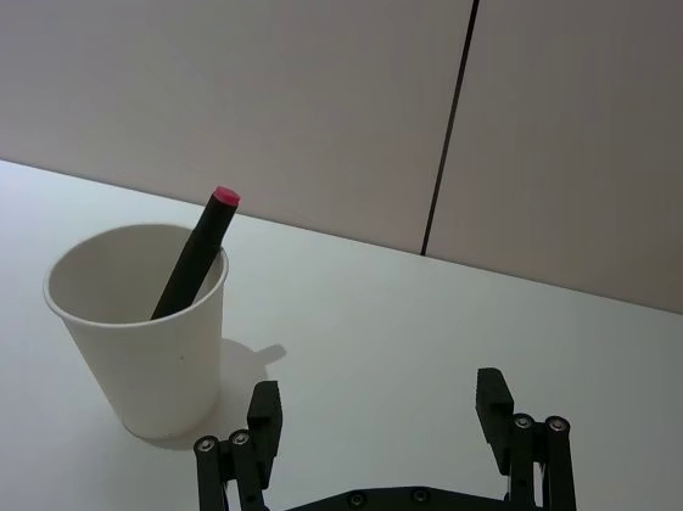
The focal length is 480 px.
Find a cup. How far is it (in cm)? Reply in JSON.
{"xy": [155, 369], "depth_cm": 26.7}
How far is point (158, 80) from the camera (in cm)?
45.1
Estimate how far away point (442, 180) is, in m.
0.442
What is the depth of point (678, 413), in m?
0.370
